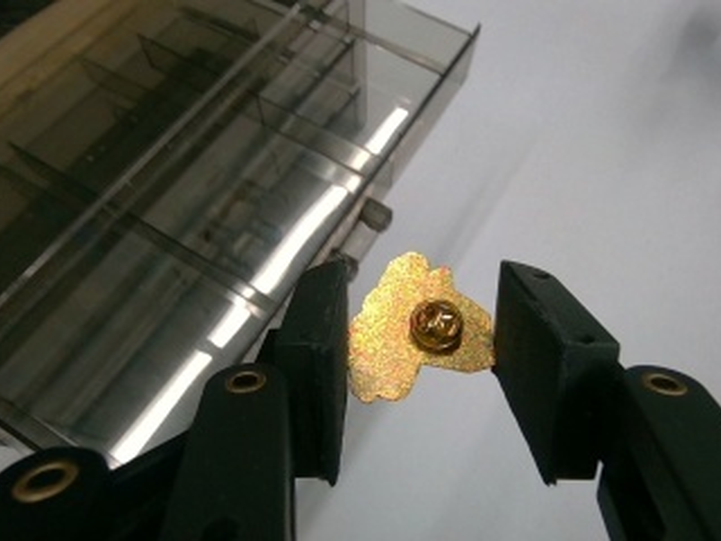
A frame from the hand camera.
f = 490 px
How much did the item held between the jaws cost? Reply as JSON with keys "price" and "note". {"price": null, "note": "can't tell the price from the photo"}
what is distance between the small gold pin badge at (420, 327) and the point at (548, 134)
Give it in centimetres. 26.4 centimetres
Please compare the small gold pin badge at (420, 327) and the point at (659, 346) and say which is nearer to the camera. The small gold pin badge at (420, 327)
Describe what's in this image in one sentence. Two black gripper jaws hold an irregular, glittery gold piece with a round metal clasp on it, above a white surface beside a clear plastic container with dividers.
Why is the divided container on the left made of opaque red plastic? It isn't red or opaque; the divided container is clear, see-through plastic.
